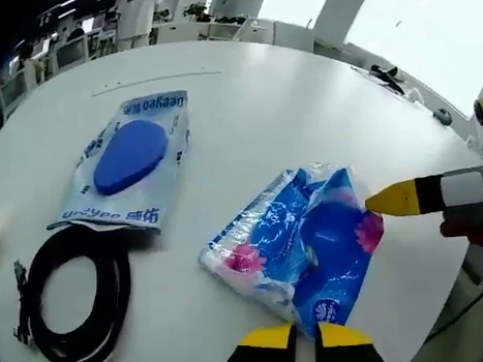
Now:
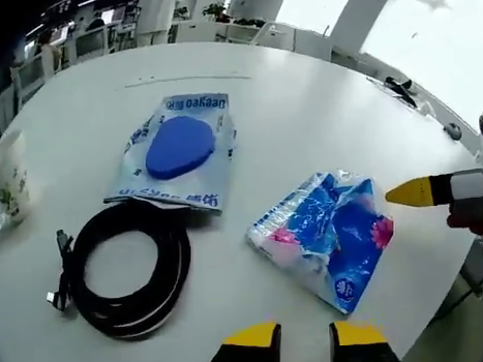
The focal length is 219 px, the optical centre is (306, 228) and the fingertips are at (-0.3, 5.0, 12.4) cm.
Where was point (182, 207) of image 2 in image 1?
[119, 228]
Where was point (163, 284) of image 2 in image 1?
[104, 318]
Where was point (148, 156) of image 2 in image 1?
[97, 170]
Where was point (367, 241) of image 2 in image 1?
[351, 245]
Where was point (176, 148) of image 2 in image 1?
[126, 157]
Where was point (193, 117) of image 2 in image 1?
[149, 120]
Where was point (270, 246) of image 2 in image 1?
[226, 274]
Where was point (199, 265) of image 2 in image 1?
[144, 293]
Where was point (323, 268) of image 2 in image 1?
[288, 301]
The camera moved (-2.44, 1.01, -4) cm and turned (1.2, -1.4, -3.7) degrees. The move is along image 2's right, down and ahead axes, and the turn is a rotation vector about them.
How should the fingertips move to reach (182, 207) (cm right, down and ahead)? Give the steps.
Same point in image 1: (119, 228)
Lens distortion: too large to triangulate
Depth by eye ≈ 14.5 cm
Right of the camera ≈ -9.3 cm
Down from the camera ≈ -1.6 cm
From the fingertips = (right, down, depth) - fingertips = (-9.3, -1.6, 14.5) - (-0.3, 5.0, 12.4) = (-9.0, -6.6, 2.1) cm
If I closed now, would that point be between the fingertips? no
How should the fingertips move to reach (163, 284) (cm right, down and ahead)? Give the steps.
Same point in image 1: (104, 318)
Lens distortion: too large to triangulate
Depth by eye ≈ 12.1 cm
Right of the camera ≈ -9.6 cm
Down from the camera ≈ 3.8 cm
From the fingertips = (right, down, depth) - fingertips = (-9.6, 3.8, 12.1) - (-0.3, 5.0, 12.4) = (-9.3, -1.2, -0.3) cm
If I closed now, would that point be between the fingertips? no
